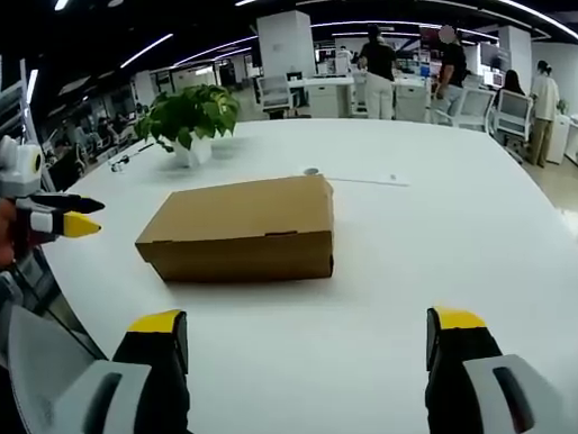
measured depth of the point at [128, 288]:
0.36 m
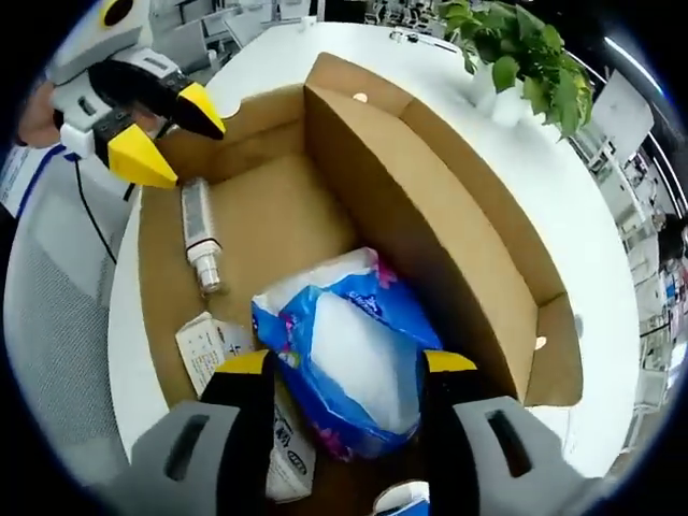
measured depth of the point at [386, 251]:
0.16 m
